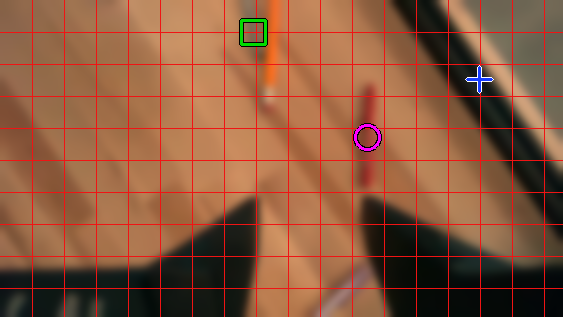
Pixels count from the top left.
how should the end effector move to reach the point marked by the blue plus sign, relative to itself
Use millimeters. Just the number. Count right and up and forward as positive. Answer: (141, 36, 136)
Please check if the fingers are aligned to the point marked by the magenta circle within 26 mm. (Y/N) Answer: N
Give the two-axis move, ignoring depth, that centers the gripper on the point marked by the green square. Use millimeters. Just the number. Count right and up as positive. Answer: (-40, 71)
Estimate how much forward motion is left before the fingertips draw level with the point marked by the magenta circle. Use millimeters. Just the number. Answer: 136
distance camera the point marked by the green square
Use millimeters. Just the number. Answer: 244
